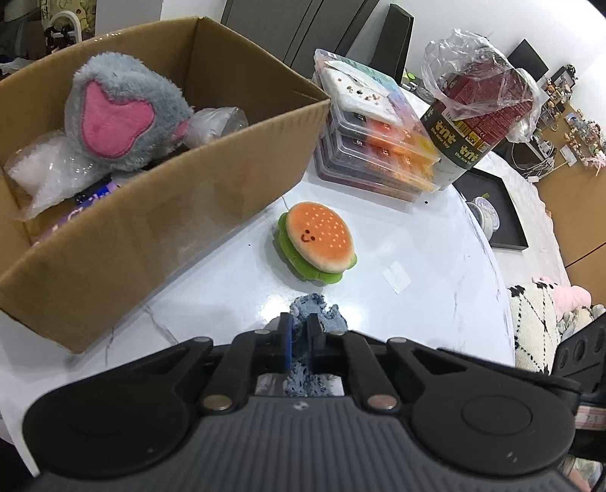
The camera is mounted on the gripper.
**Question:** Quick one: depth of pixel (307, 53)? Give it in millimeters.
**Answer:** 1415 mm

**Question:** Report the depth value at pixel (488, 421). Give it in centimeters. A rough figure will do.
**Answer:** 4 cm

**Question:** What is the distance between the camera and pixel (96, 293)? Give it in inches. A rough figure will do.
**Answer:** 4 in

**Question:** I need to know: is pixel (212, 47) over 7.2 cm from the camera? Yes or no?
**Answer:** Yes

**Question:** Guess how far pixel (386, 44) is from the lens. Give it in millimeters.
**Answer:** 1134 mm

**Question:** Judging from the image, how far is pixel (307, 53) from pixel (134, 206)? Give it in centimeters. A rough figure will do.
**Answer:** 180 cm

